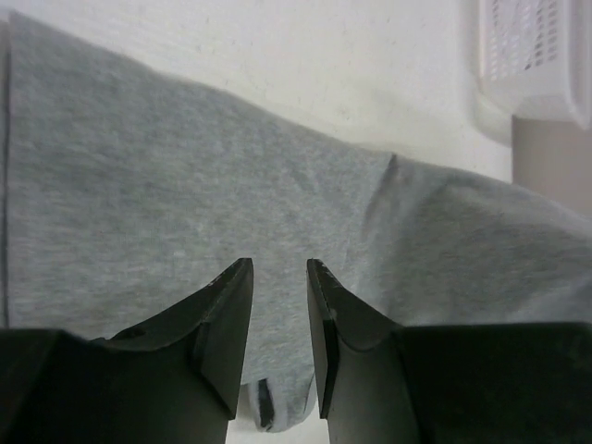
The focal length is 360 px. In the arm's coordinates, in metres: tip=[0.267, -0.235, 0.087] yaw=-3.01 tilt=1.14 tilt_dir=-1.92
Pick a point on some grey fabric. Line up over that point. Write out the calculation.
Grey fabric: pixel (149, 179)
Spot straight below the gripper: (183, 261)
Error right in the image ≈ -0.024 m
Error up in the image ≈ 0.043 m
Image right, in the arm's axes = (cos(yaw), sin(yaw)) = (cos(-3.01), sin(-3.01)) = (-0.991, -0.131)
Image up, in the arm's axes = (-sin(yaw), cos(yaw)) = (0.131, -0.991)
Move = error right · image right + error up · image up = -0.024 · (-0.991, -0.131) + 0.043 · (0.131, -0.991) = (0.029, -0.039) m
Goal = tip + move = (0.267, -0.235) + (0.029, -0.039) = (0.296, -0.274) m
Distance to move = √(0.029² + (-0.039)²) = 0.049 m
Lined up to begin with (within 0.02 m)? 0.049 ≥ 0.02, so no
